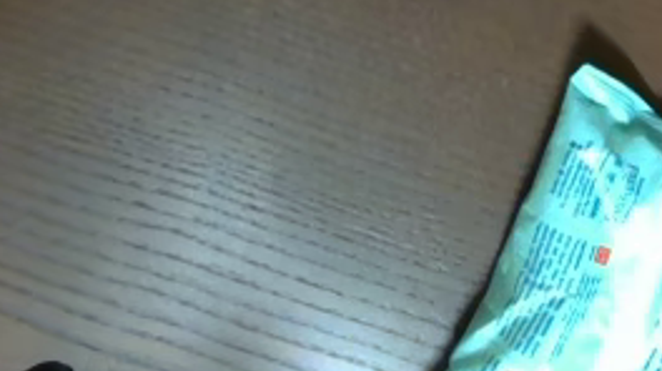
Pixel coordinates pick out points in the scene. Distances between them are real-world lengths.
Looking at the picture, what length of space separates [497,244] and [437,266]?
0.068 ft

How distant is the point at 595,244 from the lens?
234mm

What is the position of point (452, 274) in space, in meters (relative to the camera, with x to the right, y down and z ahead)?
(0.040, 0.029, 0.265)

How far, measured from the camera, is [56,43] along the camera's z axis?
25.7 cm

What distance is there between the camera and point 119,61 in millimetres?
257

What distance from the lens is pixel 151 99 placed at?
0.850 feet

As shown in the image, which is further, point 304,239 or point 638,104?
point 304,239

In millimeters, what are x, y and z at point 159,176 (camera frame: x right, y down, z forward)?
(-53, -3, 265)

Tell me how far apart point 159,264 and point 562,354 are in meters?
0.13

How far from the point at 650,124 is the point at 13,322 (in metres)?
0.21

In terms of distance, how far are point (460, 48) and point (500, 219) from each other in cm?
5.6

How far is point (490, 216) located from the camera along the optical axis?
0.26 meters

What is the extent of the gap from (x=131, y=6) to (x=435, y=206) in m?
0.11

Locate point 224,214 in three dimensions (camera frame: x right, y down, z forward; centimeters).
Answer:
(-3.3, 0.9, 26.7)

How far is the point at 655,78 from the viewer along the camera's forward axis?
0.24 meters

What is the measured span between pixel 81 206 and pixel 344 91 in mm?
91

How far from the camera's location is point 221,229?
26.8 cm

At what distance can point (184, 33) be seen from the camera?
0.25 m

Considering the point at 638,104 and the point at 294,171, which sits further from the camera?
the point at 294,171

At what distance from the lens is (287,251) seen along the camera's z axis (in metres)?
0.27
